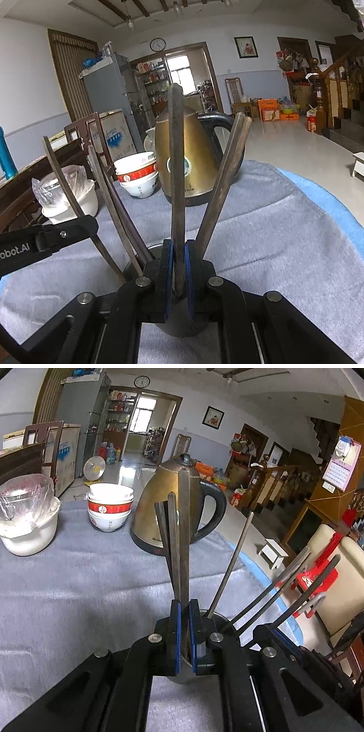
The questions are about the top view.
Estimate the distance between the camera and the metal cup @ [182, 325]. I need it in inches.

6.0

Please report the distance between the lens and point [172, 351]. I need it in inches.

6.1

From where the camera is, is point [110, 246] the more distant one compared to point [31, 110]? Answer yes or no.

No

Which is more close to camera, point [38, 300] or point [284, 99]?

point [38, 300]

